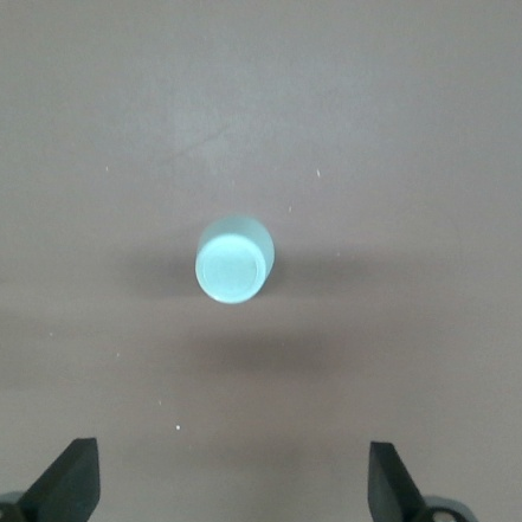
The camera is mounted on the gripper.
Query: You're trying to reach the light blue cup @ 234,253. Move left or right?
Result: left
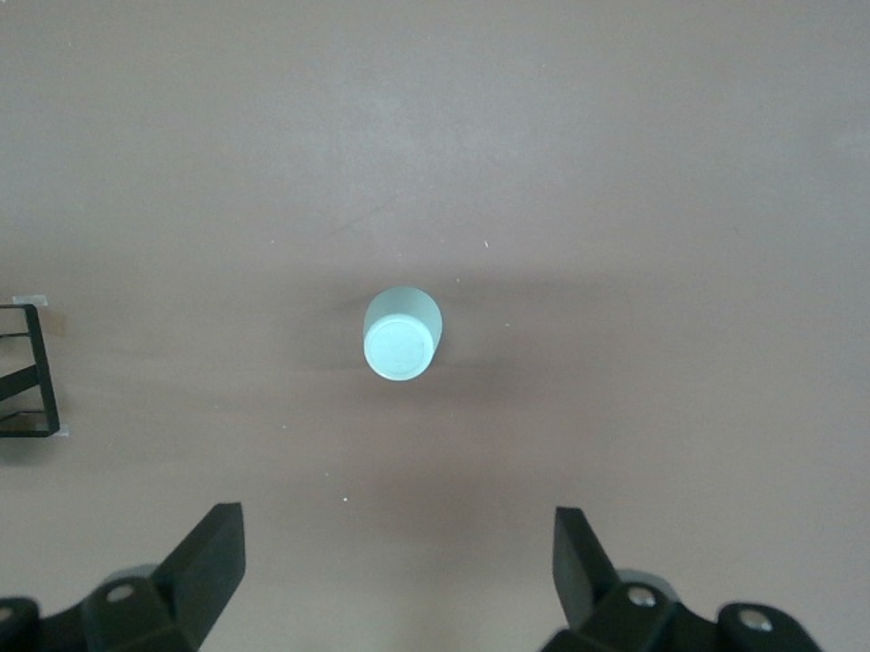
Query: You're trying to reach the light blue cup @ 403,318. Move left or right?
Result: left
